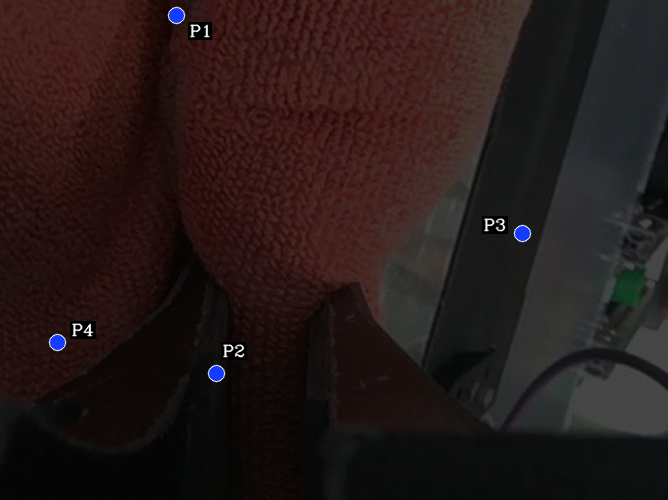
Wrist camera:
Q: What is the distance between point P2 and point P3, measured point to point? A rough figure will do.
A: roughly 33 cm
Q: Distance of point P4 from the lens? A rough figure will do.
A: roughly 12 cm
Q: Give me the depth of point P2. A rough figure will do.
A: roughly 9 cm
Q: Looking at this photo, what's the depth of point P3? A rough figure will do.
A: roughly 40 cm
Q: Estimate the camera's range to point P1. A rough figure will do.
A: roughly 11 cm
